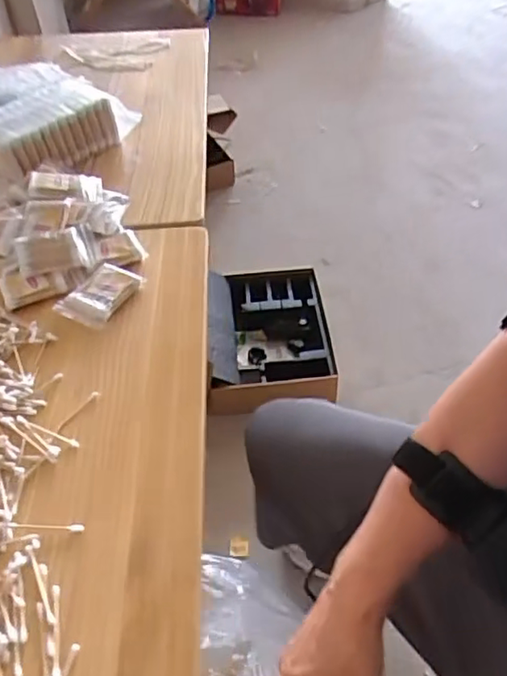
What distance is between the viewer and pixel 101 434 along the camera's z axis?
0.584 metres

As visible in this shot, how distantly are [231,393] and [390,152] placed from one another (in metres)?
1.070

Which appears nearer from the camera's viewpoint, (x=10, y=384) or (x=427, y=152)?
(x=10, y=384)

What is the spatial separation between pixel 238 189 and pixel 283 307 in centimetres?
59.4

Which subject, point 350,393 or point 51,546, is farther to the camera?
point 350,393

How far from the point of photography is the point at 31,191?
0.841 meters

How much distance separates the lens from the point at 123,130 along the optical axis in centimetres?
97.7

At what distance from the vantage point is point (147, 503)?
526 millimetres

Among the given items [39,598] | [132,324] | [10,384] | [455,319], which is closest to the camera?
[39,598]

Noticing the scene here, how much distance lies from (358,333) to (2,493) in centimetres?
102.3

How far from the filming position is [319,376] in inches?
47.18

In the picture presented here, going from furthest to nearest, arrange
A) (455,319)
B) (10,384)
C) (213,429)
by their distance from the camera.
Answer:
(455,319) → (213,429) → (10,384)

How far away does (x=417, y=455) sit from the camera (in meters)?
0.379

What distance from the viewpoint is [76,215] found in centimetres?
80.2

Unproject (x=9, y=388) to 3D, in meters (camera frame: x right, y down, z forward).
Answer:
(-0.252, 0.052, 0.622)

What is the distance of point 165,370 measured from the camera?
2.148 feet

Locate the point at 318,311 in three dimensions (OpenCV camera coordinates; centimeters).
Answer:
(14.5, -5.9, 131.6)

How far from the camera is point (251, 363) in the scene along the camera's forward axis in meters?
1.323

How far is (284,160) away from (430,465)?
1650mm

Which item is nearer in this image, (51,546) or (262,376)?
(51,546)

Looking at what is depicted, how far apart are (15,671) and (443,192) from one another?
1620 mm

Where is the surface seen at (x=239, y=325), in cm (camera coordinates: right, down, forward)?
(-3.1, -3.0, 137.0)

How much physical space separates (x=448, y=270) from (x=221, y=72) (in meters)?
1.299
